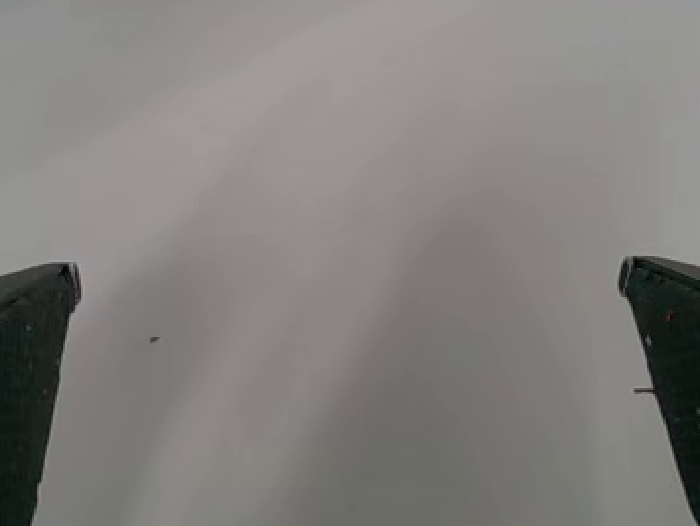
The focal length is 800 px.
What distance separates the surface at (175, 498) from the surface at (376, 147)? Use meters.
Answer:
approximately 0.081m
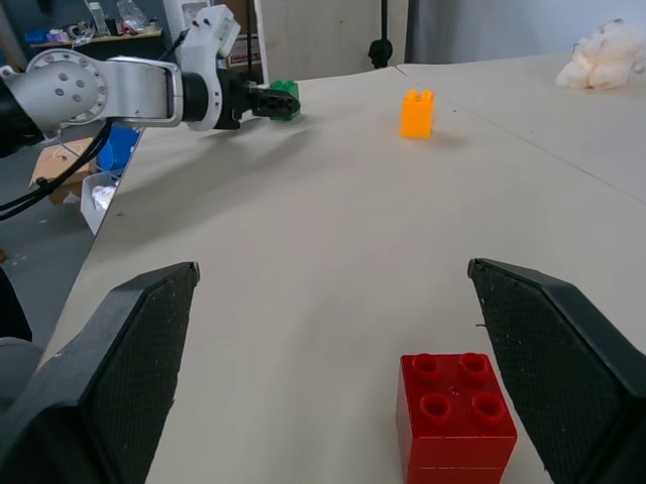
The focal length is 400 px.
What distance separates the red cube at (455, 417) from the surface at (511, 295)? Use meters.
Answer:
approximately 0.058m
